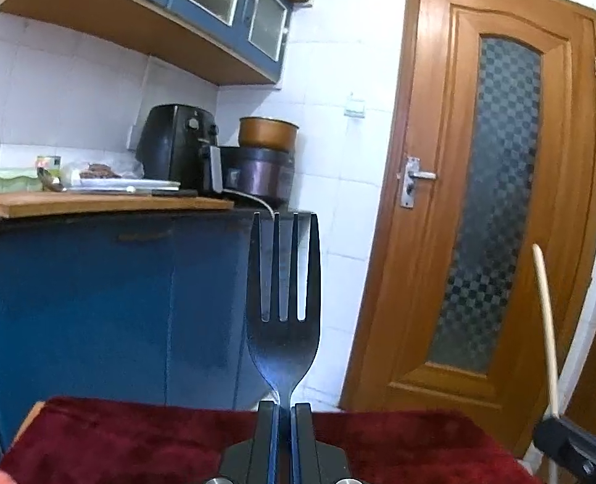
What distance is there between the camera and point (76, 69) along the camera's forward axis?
95.1cm

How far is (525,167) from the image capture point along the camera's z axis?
1.194m

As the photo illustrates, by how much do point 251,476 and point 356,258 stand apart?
4.670 ft

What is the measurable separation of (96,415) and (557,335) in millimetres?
1474

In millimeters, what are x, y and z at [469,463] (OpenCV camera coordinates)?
(200, 242, 349)

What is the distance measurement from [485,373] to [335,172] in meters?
0.978

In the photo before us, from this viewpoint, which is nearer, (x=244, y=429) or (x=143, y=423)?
(x=143, y=423)

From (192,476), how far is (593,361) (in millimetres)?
1339

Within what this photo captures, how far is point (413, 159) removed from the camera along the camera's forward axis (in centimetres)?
128.7

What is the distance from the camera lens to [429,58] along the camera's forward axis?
1240 mm

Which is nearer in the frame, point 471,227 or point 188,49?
point 188,49

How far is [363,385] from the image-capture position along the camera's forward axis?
4.565 feet

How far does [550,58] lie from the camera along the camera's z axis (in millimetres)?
1116

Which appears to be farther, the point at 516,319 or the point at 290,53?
the point at 290,53

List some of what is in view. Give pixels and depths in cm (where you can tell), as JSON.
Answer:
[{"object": "wooden door", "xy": [482, 200], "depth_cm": 124.7}, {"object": "dark fork", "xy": [283, 324]}, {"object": "dark red cloth", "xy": [147, 447], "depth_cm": 30.5}]

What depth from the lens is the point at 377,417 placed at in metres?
0.436

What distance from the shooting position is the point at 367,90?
55.83 inches

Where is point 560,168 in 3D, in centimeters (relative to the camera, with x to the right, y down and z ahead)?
(95.5, -31.8, 115.0)
